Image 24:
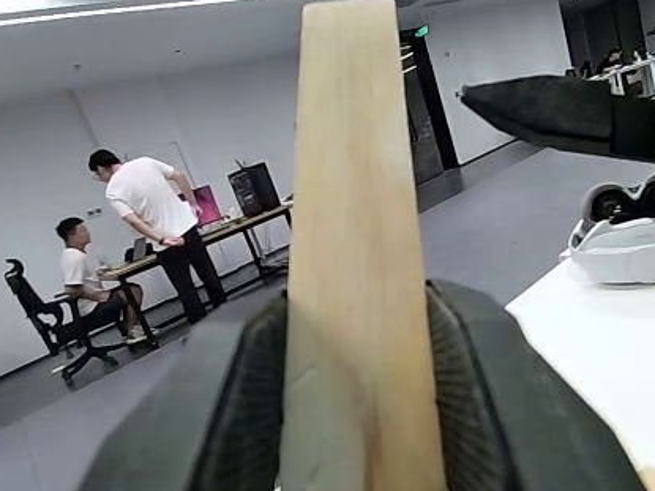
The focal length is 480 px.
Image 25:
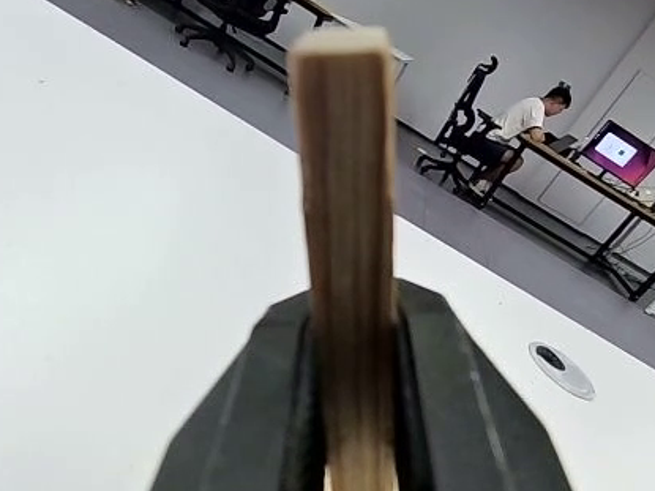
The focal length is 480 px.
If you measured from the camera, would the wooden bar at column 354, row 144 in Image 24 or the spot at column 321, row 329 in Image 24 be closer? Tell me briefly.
It's the spot at column 321, row 329 in Image 24.

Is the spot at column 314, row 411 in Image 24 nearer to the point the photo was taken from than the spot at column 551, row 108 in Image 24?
Yes.

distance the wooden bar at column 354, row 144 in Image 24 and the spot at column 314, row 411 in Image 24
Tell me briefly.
Approximately 59 millimetres.

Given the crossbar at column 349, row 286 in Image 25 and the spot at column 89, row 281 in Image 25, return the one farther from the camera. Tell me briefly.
The spot at column 89, row 281 in Image 25.

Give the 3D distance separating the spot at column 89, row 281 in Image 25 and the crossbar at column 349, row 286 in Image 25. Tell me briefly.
Roughly 200 millimetres in a straight line.

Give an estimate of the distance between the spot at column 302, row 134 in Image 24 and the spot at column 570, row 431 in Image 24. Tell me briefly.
Close to 81 millimetres.

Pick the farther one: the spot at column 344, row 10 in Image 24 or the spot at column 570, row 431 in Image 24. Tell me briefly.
The spot at column 344, row 10 in Image 24 lies farther out.

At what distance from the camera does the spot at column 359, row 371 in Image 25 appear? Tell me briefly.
Maybe 71 millimetres.

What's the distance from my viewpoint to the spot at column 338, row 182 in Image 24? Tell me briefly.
Approximately 104 millimetres.

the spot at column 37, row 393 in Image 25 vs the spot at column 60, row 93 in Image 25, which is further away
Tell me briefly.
Farther: the spot at column 60, row 93 in Image 25

